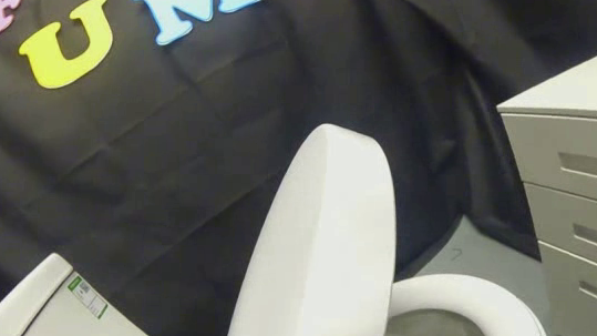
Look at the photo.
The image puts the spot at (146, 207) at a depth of 98.2cm.
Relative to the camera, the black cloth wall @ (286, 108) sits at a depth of 110.7cm.
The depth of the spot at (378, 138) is 117.9cm.
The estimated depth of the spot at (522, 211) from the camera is 102.0cm.
